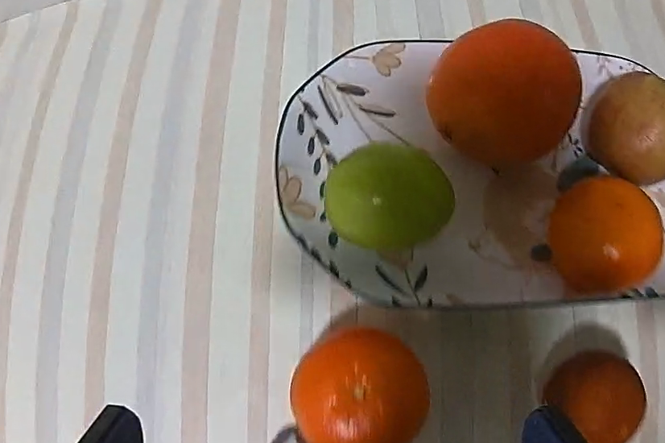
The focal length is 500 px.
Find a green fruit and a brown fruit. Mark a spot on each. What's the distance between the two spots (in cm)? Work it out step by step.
Green fruit: pixel (390, 196), depth ~ 21.7 cm
Brown fruit: pixel (641, 134), depth ~ 21.4 cm
Difference in the image plane ~ 14.0 cm
Depth difference = 21.7 - 21.4 = 0.3 cm
Straight-line distance = sqrt(difference in the image plane**2 + depth difference**2) = sqrt(14.0**2 + 0.3**2) = 14.0 cm
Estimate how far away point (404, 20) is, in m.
0.304
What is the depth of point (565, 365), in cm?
22.1
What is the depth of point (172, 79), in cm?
30.5
